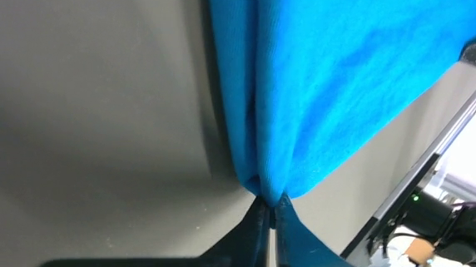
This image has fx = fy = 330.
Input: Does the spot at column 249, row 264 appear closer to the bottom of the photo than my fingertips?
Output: Yes.
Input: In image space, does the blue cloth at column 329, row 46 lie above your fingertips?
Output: Yes.
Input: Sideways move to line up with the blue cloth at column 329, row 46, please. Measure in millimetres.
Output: Right by 21 millimetres.
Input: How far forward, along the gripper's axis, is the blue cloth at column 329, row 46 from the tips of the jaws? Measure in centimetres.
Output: 3.2 centimetres.
